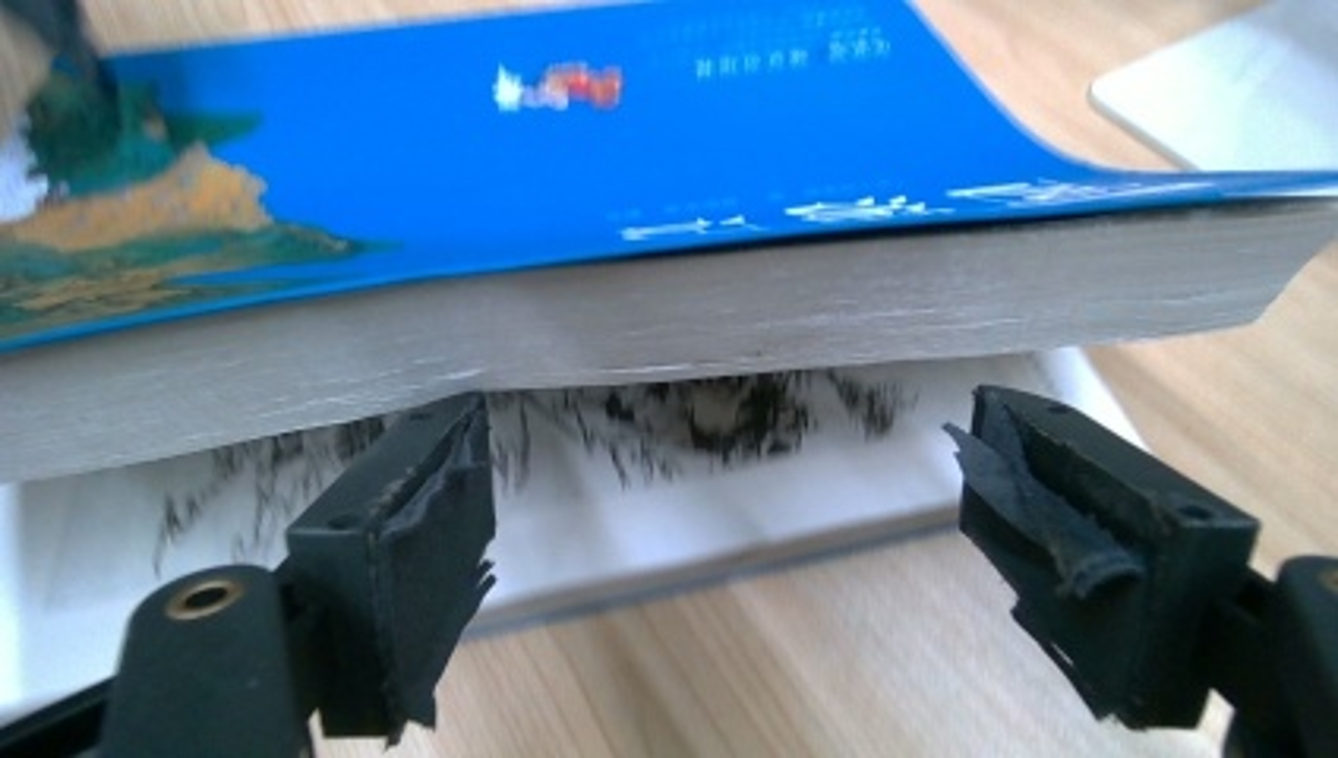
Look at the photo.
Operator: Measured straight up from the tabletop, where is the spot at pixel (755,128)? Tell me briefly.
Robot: Its height is 3.1 cm.
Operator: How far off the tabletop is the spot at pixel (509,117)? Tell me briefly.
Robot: Its height is 3.1 cm.
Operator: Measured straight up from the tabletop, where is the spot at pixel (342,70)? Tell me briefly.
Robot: It's 3.0 cm up.
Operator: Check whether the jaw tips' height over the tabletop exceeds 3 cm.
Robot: yes
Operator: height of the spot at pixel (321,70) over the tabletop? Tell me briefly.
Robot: Its height is 3.0 cm.
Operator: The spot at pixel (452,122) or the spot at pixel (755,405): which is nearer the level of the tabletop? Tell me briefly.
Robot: The spot at pixel (755,405) is lower.
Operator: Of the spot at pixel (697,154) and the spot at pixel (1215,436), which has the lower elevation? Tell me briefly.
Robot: It's the spot at pixel (1215,436).
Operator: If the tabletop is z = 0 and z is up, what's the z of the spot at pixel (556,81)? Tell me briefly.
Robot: It's 3.0 cm up.
